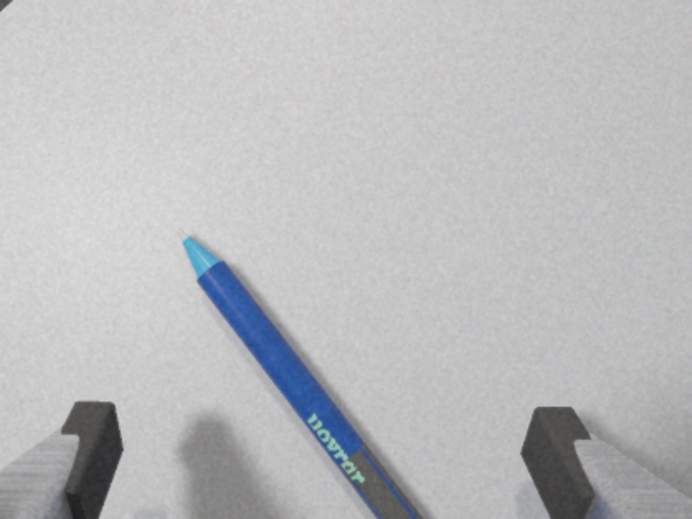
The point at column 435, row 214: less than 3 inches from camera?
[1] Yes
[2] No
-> 2
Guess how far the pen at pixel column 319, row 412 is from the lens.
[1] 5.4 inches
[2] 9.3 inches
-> 1
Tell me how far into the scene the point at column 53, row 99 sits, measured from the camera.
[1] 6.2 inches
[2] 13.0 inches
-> 1
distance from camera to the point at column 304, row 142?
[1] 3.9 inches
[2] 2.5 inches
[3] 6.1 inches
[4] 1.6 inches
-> 3
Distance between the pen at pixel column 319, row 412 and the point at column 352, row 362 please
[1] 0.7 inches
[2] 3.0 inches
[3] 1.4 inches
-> 1
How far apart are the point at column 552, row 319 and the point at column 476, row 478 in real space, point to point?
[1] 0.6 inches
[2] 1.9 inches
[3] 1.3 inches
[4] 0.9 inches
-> 2
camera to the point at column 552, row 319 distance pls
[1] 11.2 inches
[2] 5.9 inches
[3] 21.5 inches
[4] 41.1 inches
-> 2
